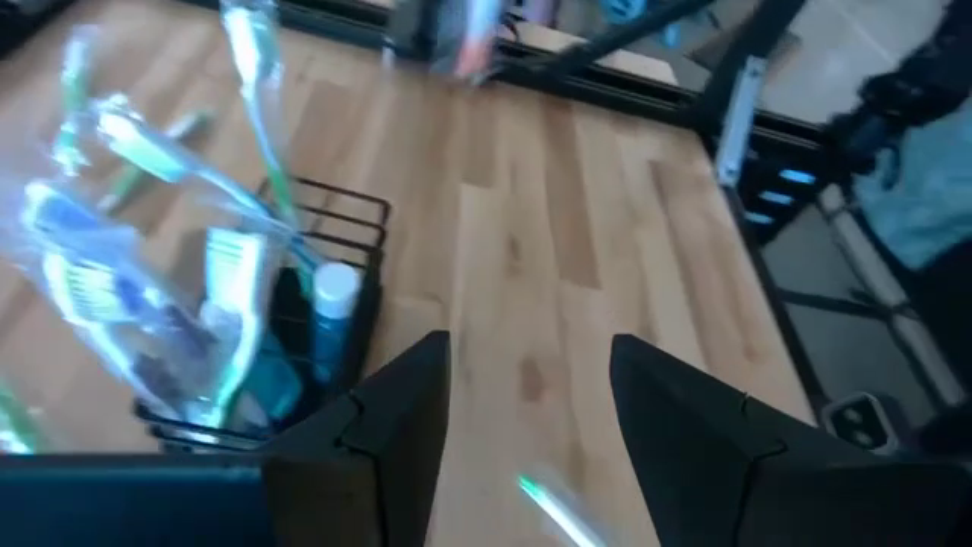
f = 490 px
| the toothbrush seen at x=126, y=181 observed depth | 37.4 cm |
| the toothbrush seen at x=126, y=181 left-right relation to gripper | left |
